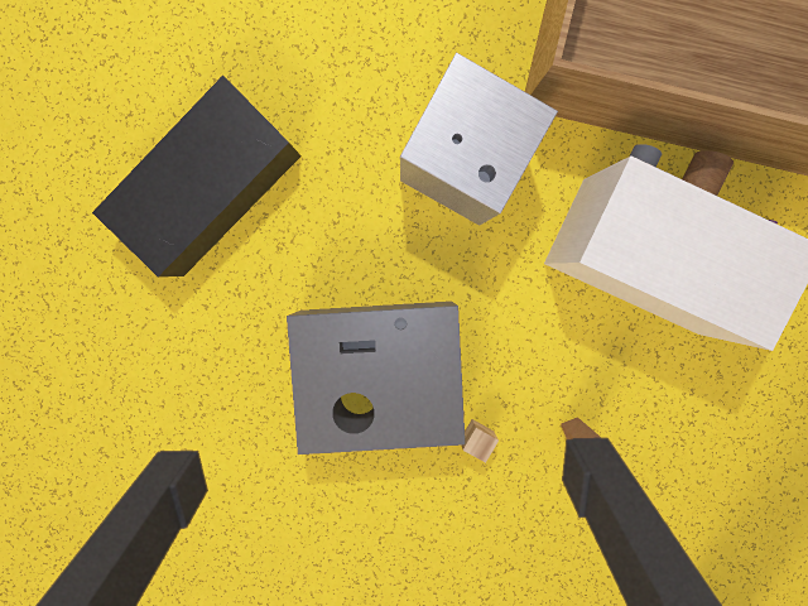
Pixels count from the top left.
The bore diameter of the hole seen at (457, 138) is 0.7 cm.
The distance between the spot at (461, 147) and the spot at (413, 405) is 17.7 cm.
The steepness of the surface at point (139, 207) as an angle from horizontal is 0°.
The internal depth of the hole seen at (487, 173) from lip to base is 2.0 cm.
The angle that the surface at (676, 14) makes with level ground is 0°.
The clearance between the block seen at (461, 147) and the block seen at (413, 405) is 6.3 cm.
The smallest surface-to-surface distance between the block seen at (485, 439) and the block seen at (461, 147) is 15.6 cm.
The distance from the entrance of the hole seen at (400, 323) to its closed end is 0.4 cm.
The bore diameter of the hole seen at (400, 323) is 0.9 cm.
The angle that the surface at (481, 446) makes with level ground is 0°.
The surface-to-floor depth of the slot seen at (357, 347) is 1.7 cm.
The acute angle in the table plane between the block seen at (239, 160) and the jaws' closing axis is 42°.
